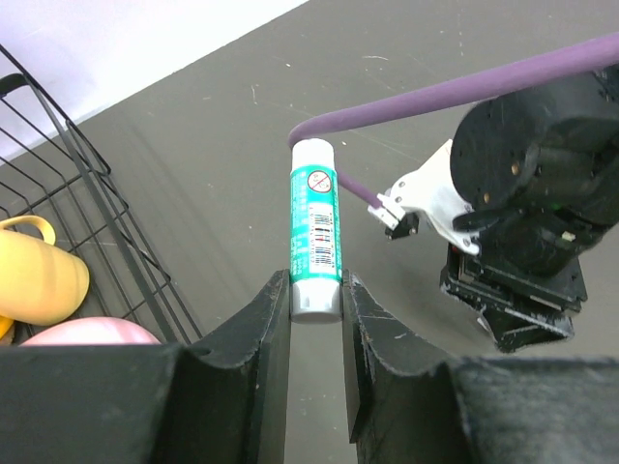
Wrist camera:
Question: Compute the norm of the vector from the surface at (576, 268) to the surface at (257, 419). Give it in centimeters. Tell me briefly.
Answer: Around 29.3 cm.

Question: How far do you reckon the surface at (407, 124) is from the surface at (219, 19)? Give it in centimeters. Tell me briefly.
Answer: roughly 37.7 cm

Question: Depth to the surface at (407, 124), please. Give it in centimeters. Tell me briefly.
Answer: It's about 51.0 cm away.

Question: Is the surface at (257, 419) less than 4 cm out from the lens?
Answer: Nope.

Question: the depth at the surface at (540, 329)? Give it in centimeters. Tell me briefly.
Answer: Looks like 28.9 cm.

